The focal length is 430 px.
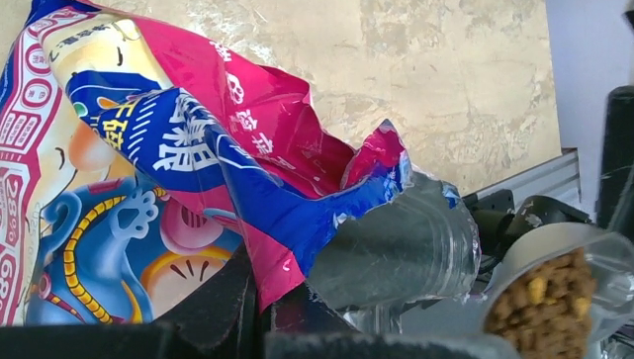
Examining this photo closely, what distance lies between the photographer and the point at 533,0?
2.285 feet

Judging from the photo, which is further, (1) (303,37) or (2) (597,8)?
(2) (597,8)

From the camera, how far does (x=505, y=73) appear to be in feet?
2.19

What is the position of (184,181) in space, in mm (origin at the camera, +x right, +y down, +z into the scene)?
(-42, 1, 133)

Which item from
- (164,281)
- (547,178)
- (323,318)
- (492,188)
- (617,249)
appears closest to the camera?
(323,318)

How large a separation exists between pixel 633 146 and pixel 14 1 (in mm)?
443

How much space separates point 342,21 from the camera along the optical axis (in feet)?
1.64

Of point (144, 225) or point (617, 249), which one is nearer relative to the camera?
point (144, 225)

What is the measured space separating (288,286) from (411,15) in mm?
534

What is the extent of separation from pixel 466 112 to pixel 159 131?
555 millimetres

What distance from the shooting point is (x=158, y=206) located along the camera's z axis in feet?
0.57

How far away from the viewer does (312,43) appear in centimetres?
47.8

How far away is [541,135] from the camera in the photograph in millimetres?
729

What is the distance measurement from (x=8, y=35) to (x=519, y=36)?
682 mm

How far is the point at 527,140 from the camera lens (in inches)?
27.84

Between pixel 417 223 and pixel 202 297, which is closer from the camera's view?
pixel 202 297

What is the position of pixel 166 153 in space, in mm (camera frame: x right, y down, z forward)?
(-50, -9, 139)

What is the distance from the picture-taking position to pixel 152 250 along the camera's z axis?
0.547ft

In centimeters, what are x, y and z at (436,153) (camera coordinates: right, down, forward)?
(16.3, -3.6, 59.5)

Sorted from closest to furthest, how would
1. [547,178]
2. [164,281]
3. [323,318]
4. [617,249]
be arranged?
[323,318] < [164,281] < [617,249] < [547,178]

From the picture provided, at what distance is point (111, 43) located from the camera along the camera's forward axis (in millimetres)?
197

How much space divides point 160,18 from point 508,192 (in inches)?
21.71

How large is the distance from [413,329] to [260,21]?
0.43 meters
